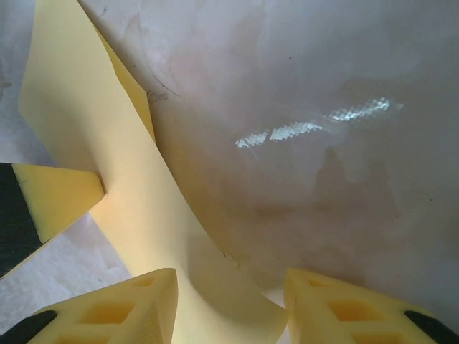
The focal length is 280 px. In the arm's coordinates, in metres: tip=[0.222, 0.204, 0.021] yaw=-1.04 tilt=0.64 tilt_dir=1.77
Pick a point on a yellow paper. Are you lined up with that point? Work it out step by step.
Yellow paper: at (75, 104)
Where the gripper would land, going straight down: (252, 263)
Gap right in the image ≈ -0.105 m
Gap up in the image ≈ 0.057 m
Image right, in the arm's axes = (cos(yaw), sin(yaw)) = (cos(-1.04), sin(-1.04)) = (0.506, -0.862)
Image up, in the arm's axes = (-sin(yaw), cos(yaw)) = (0.862, 0.506)
Move = gap right × image right + gap up × image up = -0.105 × (0.506, -0.862) + 0.057 × (0.862, 0.506) = (-0.004, 0.119) m
Target = tip + move = (0.222, 0.204) + (-0.004, 0.119) = (0.218, 0.323) m
Length of the move = √((-0.004)² + 0.119²) = 0.119 m
Lined up (within 0.02 m)? 0.119 ≥ 0.02, so no
